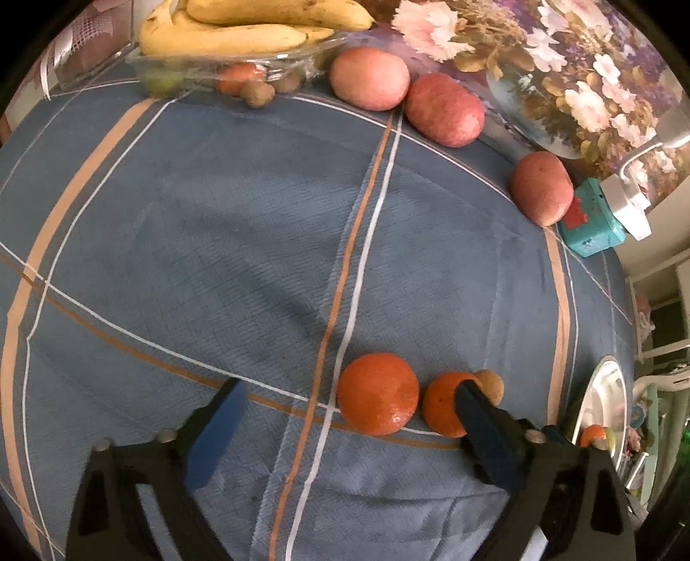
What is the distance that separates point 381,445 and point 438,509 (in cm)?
6.7

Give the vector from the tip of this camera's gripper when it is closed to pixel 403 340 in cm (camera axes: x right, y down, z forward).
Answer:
(3.0, -1.4, 0.9)

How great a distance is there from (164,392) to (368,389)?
0.10 m

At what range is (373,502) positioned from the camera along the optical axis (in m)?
0.11

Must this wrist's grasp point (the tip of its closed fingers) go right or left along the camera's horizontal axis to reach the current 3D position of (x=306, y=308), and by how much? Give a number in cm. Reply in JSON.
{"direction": "left", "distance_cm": 2.0}

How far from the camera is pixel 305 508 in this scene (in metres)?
0.10

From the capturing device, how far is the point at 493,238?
0.18 meters

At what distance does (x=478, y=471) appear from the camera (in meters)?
0.13

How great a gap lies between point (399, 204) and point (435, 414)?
128 mm

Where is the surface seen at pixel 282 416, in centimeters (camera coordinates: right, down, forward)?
(-3.1, 5.3, 11.2)

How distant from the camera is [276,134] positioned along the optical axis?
151 mm

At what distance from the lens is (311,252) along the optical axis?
5.37 inches

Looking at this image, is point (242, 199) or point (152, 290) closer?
point (152, 290)

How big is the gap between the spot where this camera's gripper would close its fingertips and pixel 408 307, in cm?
4.8

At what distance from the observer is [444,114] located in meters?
0.17

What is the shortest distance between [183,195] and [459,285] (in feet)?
0.59

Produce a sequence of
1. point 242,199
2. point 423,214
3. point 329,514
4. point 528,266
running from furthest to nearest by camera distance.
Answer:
1. point 528,266
2. point 423,214
3. point 242,199
4. point 329,514

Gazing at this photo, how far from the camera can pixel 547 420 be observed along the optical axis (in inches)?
6.32

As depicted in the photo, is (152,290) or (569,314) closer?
(152,290)

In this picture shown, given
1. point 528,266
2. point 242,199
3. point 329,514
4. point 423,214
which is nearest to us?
point 329,514

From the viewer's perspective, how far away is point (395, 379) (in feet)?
0.35

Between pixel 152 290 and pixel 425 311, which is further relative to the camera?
pixel 425 311

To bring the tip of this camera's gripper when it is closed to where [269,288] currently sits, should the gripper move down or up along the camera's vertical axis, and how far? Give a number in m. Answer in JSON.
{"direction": "up", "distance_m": 0.041}

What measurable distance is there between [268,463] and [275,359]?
2.02 inches

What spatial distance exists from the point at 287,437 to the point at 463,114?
0.26 metres

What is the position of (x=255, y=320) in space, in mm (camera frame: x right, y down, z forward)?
(-44, 9, 120)

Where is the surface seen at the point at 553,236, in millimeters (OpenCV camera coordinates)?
(231, -75, 227)
